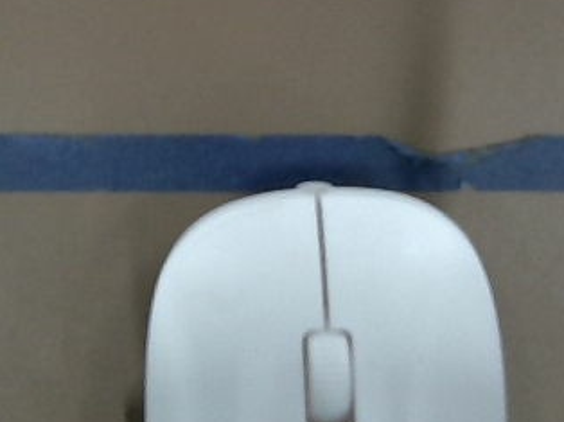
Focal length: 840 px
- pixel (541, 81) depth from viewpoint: 14 cm
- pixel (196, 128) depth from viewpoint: 14 cm
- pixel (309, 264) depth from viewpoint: 13 cm
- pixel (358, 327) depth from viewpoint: 13 cm
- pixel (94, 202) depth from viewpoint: 14 cm
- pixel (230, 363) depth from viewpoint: 13 cm
